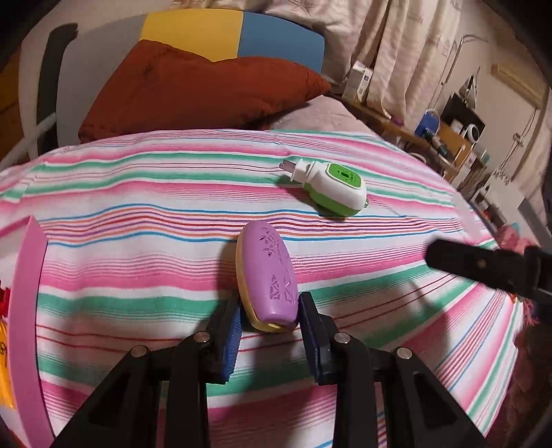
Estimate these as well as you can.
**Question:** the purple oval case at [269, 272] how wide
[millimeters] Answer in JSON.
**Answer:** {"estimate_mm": 33}

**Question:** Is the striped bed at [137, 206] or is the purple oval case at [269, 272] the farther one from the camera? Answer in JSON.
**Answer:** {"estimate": "striped bed"}

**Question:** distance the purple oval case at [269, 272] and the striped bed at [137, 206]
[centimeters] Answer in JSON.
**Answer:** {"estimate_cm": 12.6}

